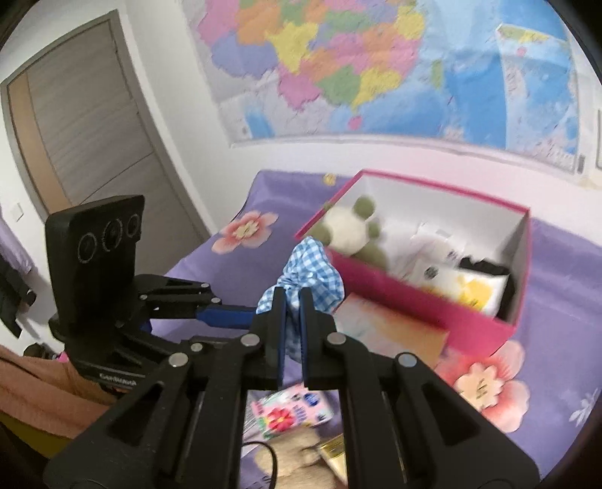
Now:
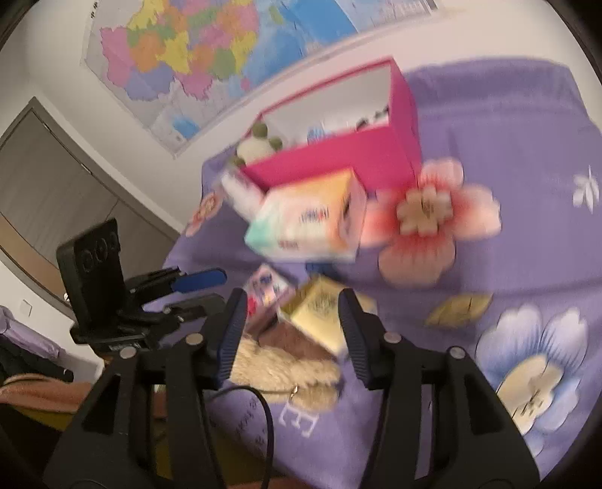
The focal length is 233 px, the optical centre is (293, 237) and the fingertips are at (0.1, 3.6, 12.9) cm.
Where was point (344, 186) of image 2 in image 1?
[438, 350]
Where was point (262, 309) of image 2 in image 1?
[298, 429]
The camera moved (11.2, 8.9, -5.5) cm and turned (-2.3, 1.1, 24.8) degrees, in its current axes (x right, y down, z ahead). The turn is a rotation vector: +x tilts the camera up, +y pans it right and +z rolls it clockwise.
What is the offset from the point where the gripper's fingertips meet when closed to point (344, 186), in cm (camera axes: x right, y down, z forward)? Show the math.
In image 1: (438, 350)
Lens distortion: too large to triangulate
Depth ≈ 22.8 cm
Right of the camera ≈ 5.2 cm
Down from the camera ≈ -5.2 cm
From the fingertips = (right, down, depth) − fingertips = (5.2, -5.2, 22.8) − (0.1, 3.6, 12.9) = (5.1, -8.8, 9.9) cm
Between the fingers? no
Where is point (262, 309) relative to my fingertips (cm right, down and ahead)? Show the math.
In image 1: (298, 429)
Lens distortion: too large to triangulate
Depth ≈ 23.6 cm
Right of the camera ≈ -3.3 cm
Down from the camera ≈ 7.6 cm
From the fingertips = (right, down, depth) − fingertips = (-3.3, 7.6, 23.6) − (0.1, 3.6, 12.9) = (-3.4, 4.0, 10.7) cm
Between the fingers? no
